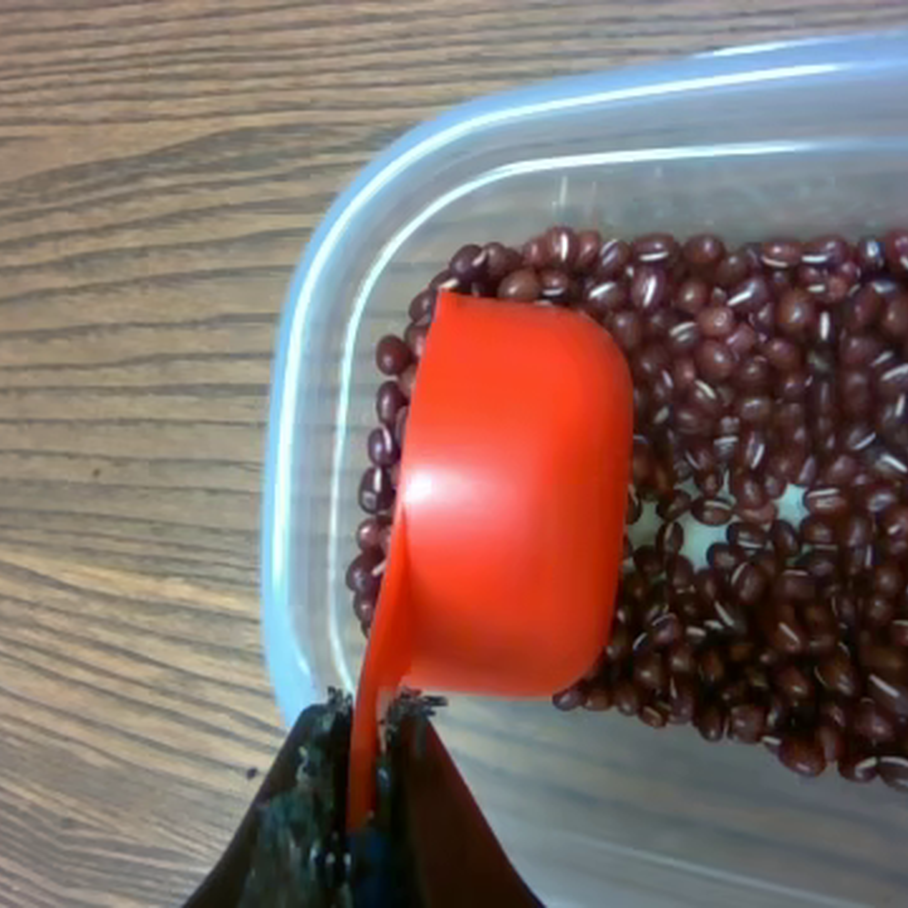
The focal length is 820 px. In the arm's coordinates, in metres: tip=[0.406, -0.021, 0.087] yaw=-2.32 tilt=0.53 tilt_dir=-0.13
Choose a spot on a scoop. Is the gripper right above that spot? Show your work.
Scoop: pixel (495, 609)
Going straight down, the gripper lands at: (431, 698)
Offset right in the picture ≈ 0.010 m
Offset up in the picture ≈ 0.014 m
Picture right, in the arm's axes = (cos(yaw), sin(yaw)) = (cos(-2.32), sin(-2.32)) = (-0.681, -0.732)
Picture up, in the arm's axes = (-sin(yaw), cos(yaw)) = (0.732, -0.681)
Move = offset right · picture right + offset up · picture up = 0.010 · (-0.681, -0.732) + 0.014 · (0.732, -0.681) = (0.003, -0.017) m
Target = tip + move = (0.406, -0.021) + (0.003, -0.017) = (0.409, -0.038) m
Length of the move = √(0.003² + (-0.017)²) = 0.017 m
Lined up (within 0.02 m)? 0.017 < 0.02, so yes
